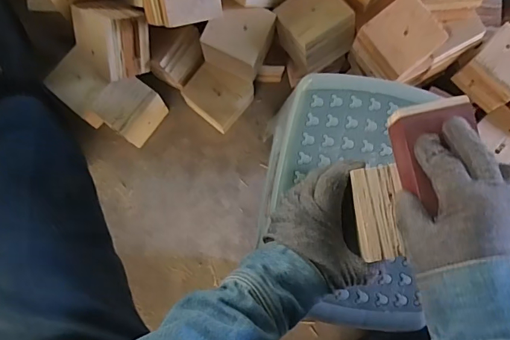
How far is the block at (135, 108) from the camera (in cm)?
73.4
